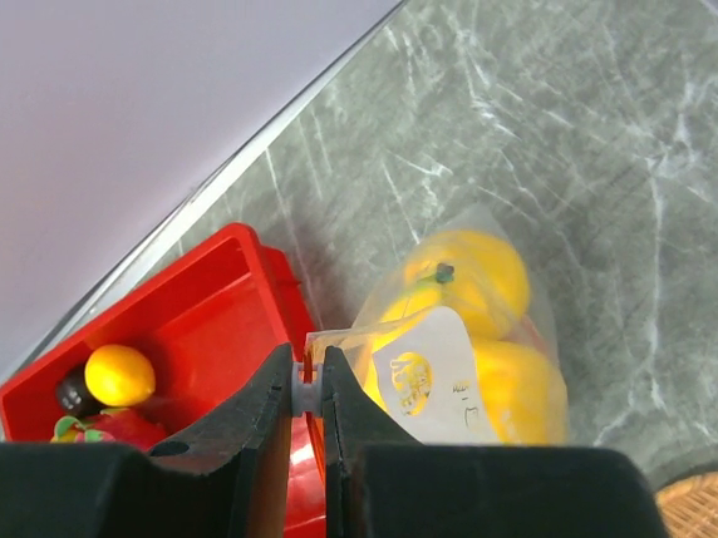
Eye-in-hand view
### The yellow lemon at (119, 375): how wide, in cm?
7.5 cm

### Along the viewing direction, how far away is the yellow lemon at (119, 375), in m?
0.534 m

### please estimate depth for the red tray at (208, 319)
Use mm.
541 mm

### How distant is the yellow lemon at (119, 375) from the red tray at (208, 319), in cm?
11.4 cm

